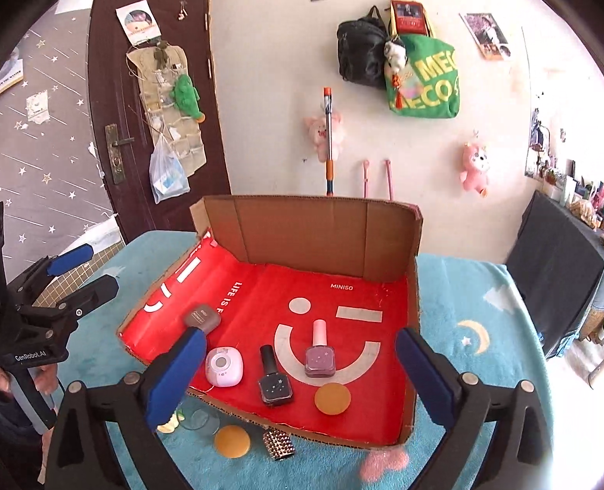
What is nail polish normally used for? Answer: It is used to color and decorate fingernails or toenails.
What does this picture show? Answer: An open cardboard box with a red lining holds nail polish bottles and other small items on a blue blanket in a room, with black and blue gripper fingers reaching in from the edges.
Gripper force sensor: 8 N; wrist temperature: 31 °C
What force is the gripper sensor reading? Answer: The gripper force sensor reads 8 N.
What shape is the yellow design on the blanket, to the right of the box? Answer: It is a crescent moon.
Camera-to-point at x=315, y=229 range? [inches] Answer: around 14.1 inches
